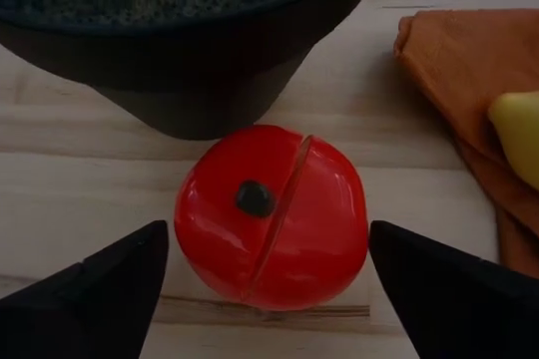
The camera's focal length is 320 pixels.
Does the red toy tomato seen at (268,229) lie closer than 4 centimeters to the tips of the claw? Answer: Yes
